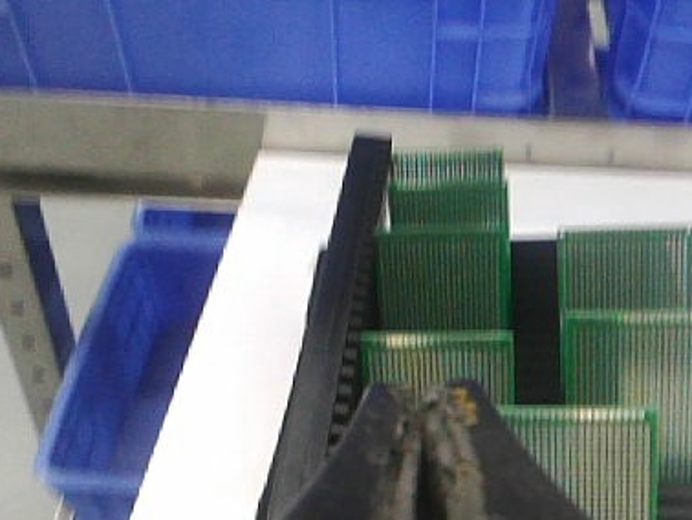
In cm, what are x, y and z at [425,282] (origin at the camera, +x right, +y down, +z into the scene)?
(3.7, 1.1, 41.3)

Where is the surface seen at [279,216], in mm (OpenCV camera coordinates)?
(-42, -27, 568)

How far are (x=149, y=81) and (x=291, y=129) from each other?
100 millimetres

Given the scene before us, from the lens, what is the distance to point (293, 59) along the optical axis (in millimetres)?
589

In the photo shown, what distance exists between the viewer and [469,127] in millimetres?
601

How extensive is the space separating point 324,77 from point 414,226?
0.192 metres

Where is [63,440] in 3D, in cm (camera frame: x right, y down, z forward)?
(-28.2, 18.1, 93.9)

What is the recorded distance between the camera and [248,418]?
0.440m

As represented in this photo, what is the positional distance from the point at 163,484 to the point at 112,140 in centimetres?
30.7

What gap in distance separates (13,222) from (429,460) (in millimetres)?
822

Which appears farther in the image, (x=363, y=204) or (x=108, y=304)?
(x=108, y=304)

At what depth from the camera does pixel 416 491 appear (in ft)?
0.363

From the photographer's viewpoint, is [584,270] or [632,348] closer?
[632,348]

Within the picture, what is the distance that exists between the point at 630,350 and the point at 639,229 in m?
0.066

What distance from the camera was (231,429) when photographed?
434 millimetres

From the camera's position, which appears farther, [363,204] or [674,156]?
[674,156]

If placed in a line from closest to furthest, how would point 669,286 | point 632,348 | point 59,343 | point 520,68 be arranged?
point 632,348
point 669,286
point 520,68
point 59,343

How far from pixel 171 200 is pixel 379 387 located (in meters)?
0.573

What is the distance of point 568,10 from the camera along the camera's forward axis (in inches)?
27.31

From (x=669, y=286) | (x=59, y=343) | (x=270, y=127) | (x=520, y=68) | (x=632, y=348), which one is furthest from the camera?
(x=59, y=343)

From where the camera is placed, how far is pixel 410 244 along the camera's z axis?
40.9cm

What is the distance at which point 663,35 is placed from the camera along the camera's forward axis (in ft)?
1.794

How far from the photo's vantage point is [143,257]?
42.49 inches
